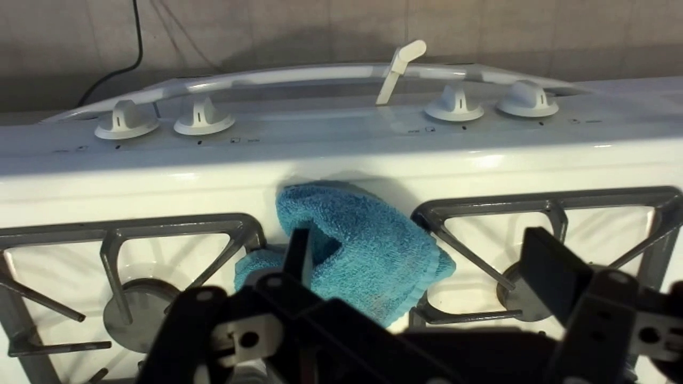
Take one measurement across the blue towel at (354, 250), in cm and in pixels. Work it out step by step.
Actual size ≈ 14.4 cm
Endpoints: (279, 195), (419, 297)
Apparent size = √((419 - 279)² + (297 - 195)²) = 173 px
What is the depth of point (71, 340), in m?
0.409
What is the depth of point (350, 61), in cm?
115.7
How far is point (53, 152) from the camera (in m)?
0.363
